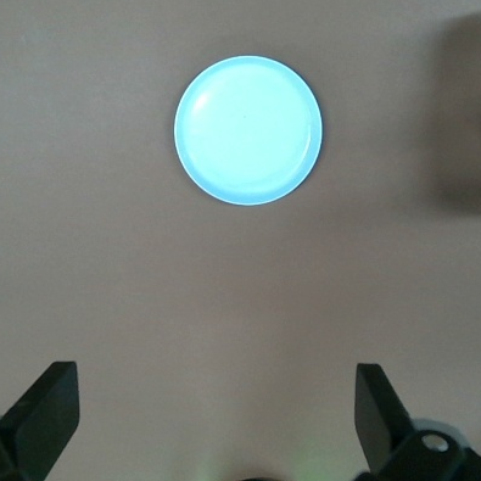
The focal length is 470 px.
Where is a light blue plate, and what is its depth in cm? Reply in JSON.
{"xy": [249, 130], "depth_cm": 60.5}
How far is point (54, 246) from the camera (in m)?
0.65
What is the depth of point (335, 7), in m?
0.58
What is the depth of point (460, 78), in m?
0.59
